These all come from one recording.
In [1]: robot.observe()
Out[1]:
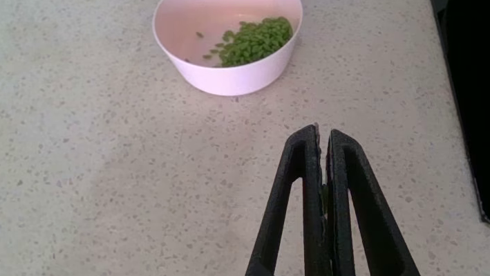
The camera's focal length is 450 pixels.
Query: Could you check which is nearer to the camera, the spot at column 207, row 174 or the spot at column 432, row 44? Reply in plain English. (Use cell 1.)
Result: For the spot at column 207, row 174 versus the spot at column 432, row 44, closer to the camera is the spot at column 207, row 174.
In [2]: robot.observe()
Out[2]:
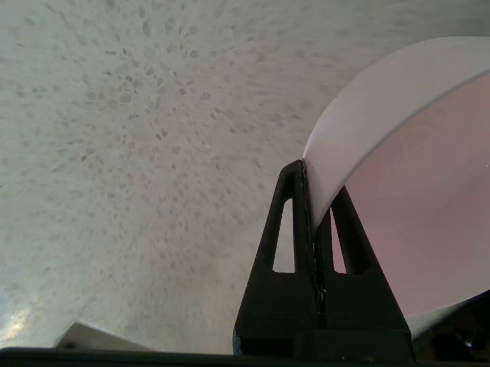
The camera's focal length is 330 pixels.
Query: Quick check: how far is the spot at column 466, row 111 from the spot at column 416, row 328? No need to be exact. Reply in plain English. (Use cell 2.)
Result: Taking depth into account, the spot at column 466, row 111 and the spot at column 416, row 328 are 0.20 m apart.
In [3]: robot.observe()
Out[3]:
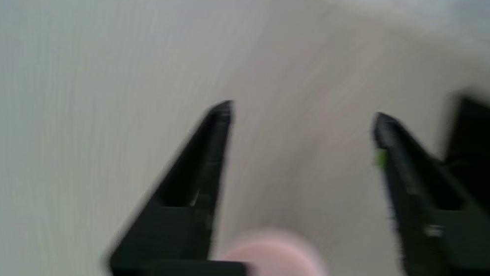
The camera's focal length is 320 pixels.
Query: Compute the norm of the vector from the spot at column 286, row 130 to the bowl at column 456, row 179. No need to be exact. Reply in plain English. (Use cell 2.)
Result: From the spot at column 286, row 130 to the bowl at column 456, row 179 it is 0.09 m.
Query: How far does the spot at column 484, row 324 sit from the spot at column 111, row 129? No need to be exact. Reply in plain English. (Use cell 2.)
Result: From the spot at column 111, row 129 to the spot at column 484, row 324 it is 0.32 m.
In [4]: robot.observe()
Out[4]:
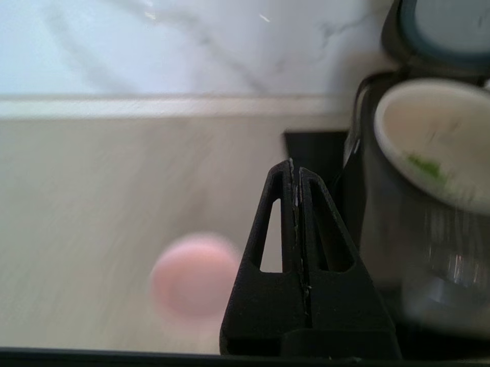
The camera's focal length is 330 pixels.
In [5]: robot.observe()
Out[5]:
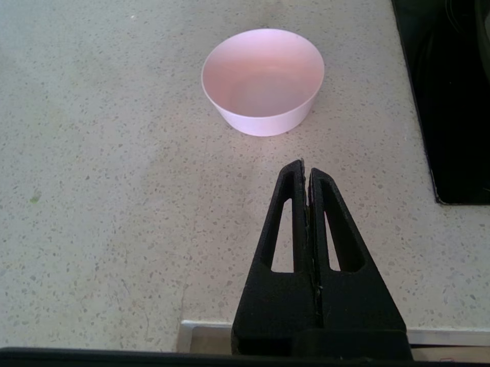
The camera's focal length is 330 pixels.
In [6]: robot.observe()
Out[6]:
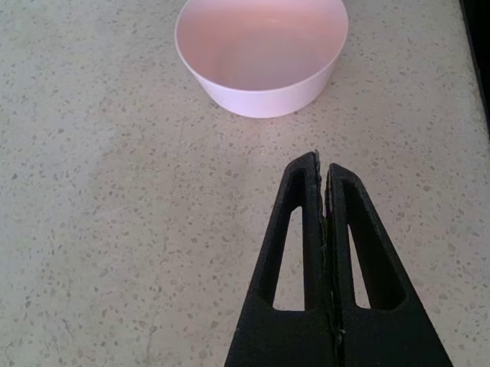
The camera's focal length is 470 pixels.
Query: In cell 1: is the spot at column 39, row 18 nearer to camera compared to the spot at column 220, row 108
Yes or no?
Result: no
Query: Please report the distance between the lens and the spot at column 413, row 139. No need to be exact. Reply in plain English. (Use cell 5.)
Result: Along the camera's viewing axis, the spot at column 413, row 139 is 0.32 m out.
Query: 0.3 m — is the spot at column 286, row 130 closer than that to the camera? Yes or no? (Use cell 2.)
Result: yes
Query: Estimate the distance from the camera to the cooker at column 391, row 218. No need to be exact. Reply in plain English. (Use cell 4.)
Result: The cooker at column 391, row 218 is at a depth of 0.38 m.
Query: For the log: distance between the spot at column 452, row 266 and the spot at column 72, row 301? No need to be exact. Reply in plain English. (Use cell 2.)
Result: The spot at column 452, row 266 and the spot at column 72, row 301 sit about 0.23 m from each other.
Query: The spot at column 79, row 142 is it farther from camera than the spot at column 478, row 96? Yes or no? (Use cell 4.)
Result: yes
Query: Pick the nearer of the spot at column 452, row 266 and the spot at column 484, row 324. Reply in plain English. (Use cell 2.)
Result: Between the spot at column 484, row 324 and the spot at column 452, row 266, the nearer to the camera turns out to be the spot at column 452, row 266.
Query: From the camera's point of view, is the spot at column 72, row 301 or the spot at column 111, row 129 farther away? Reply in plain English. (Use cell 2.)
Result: Of the spot at column 111, row 129 and the spot at column 72, row 301, the one sitting further away is the spot at column 72, row 301.
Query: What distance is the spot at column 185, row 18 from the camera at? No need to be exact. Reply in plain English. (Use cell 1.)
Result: The estimated depth of the spot at column 185, row 18 from the camera is 0.41 m.
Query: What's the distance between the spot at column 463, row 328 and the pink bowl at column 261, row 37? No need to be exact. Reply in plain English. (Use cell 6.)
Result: The estimated distance from the pink bowl at column 261, row 37 to the spot at column 463, row 328 is 0.25 m.
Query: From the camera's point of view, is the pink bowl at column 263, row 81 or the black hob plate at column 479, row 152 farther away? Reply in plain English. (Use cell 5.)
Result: Of the black hob plate at column 479, row 152 and the pink bowl at column 263, row 81, the more distant from the viewpoint is the pink bowl.
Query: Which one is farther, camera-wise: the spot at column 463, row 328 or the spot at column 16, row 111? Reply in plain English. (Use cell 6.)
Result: In terms of distance to the camera, between the spot at column 463, row 328 and the spot at column 16, row 111 the larger belongs to the spot at column 16, row 111.
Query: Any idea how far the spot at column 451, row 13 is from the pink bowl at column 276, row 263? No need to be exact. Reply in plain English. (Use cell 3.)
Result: The straight-line distance between the spot at column 451, row 13 and the pink bowl at column 276, row 263 is 0.38 m.
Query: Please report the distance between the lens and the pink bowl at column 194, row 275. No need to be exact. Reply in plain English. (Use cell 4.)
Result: From where the picture was taken, the pink bowl at column 194, row 275 is about 0.46 m away.
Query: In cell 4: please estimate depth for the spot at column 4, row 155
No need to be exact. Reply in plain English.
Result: The spot at column 4, row 155 is at a depth of 0.60 m.
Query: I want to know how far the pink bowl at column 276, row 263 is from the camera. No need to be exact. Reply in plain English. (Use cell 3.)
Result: The z-distance from the camera to the pink bowl at column 276, row 263 is 0.33 m.
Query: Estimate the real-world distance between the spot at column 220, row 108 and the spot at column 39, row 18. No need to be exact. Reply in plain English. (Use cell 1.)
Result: From the spot at column 220, row 108 to the spot at column 39, row 18 it is 0.22 m.
